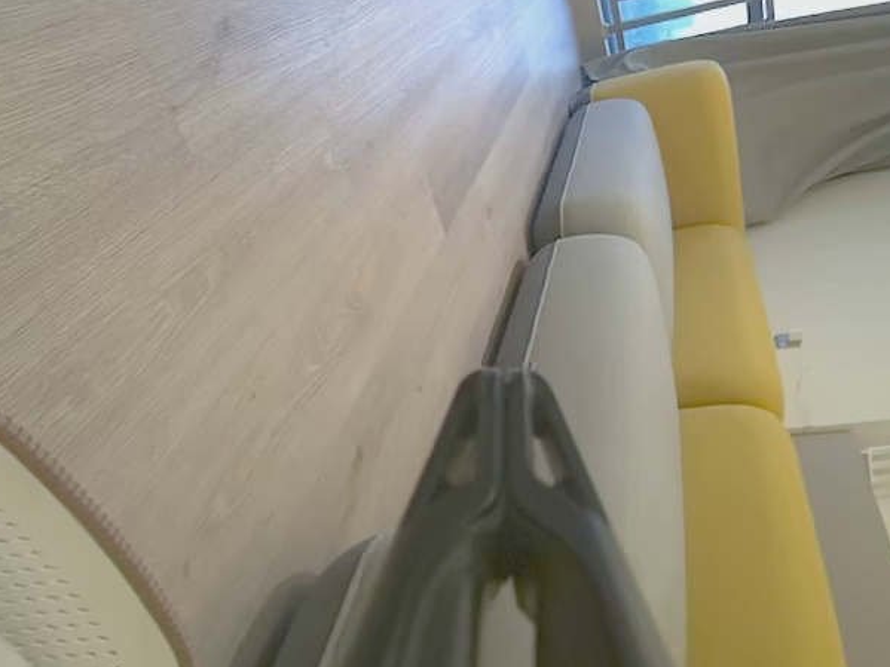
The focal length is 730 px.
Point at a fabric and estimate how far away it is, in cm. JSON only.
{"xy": [875, 86], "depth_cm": 359.9}
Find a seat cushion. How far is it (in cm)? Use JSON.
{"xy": [762, 629], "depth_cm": 149.5}
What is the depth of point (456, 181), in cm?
158.8
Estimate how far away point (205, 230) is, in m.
0.77
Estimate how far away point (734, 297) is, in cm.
258.5
